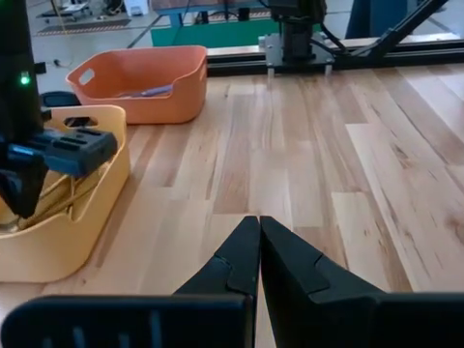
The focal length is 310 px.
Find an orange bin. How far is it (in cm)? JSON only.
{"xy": [120, 72], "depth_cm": 57.3}
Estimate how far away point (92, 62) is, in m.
0.531
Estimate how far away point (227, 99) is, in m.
0.546
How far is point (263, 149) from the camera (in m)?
0.417
